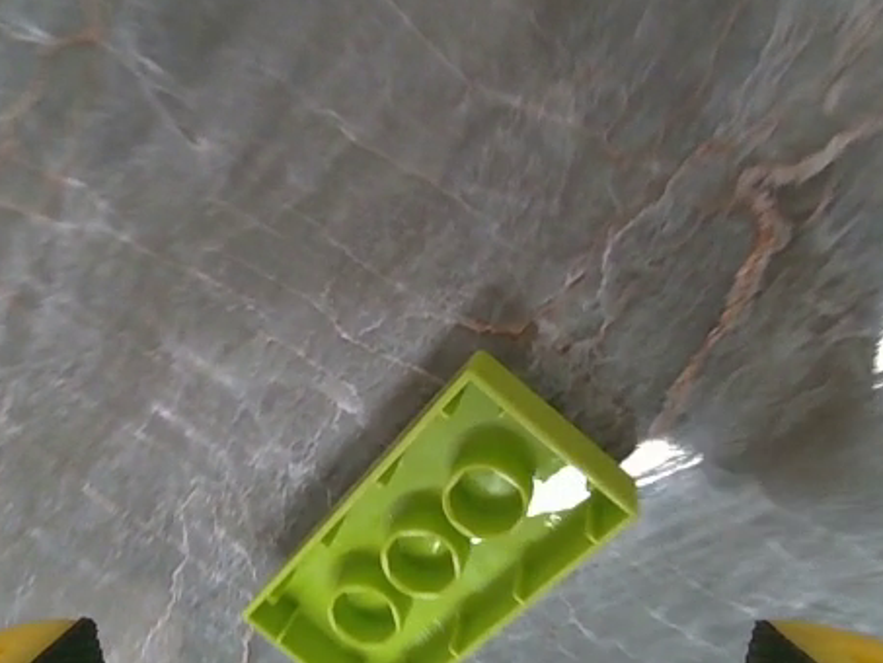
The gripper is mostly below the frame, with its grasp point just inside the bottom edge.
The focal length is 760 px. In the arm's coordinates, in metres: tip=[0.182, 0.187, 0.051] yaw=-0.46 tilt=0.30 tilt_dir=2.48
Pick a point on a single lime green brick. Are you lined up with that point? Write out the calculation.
Single lime green brick: at (441, 541)
Spot straight below the gripper: (471, 536)
Error right in the image ≈ -0.004 m
Error up in the image ≈ -0.002 m
Image right, in the arm's axes = (cos(yaw), sin(yaw)) = (cos(-0.46), sin(-0.46)) = (0.896, -0.444)
Image up, in the arm's axes = (-sin(yaw), cos(yaw)) = (0.444, 0.896)
Move = error right × image right + error up × image up = -0.004 × (0.896, -0.444) + (-0.002) × (0.444, 0.896) = (-0.004, 0.000) m
Goal = tip + move = (0.182, 0.187) + (-0.004, 0.000) = (0.178, 0.187) m
Distance to move = √((-0.004)² + 0.000²) = 0.004 m
Lined up (within 0.02 m)? 0.004 < 0.02, so yes
